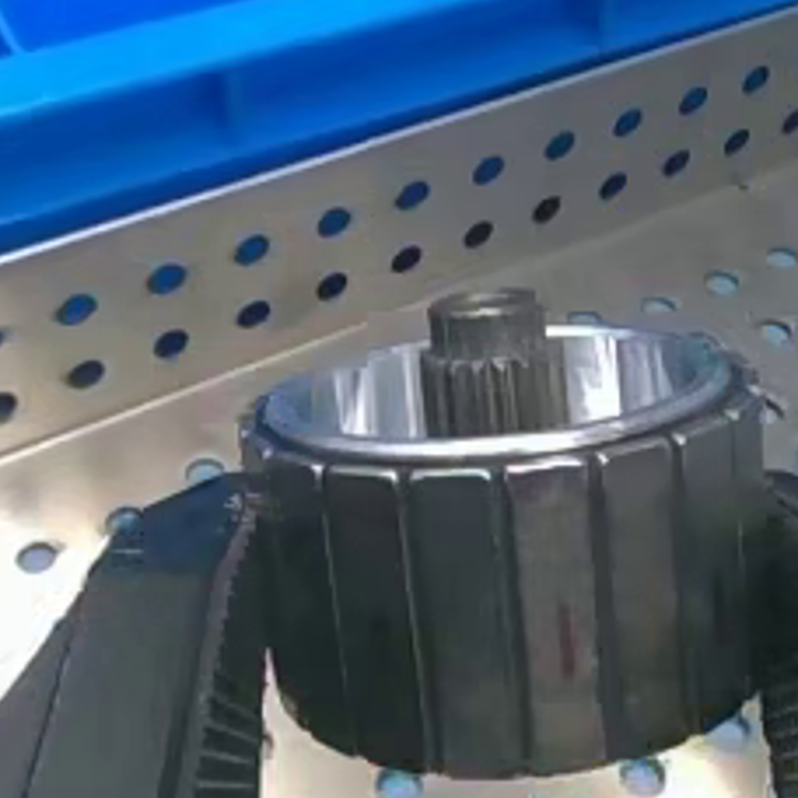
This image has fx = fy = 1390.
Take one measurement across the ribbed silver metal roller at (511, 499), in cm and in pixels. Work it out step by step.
Actual size ≈ 3.1 cm
Opposite edges: (482, 296), (551, 774)
Apparent size = √((551 − 482)² + (774 − 296)²) = 483 px
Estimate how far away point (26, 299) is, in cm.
22.3
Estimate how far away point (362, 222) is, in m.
0.250
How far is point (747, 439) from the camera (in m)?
0.088
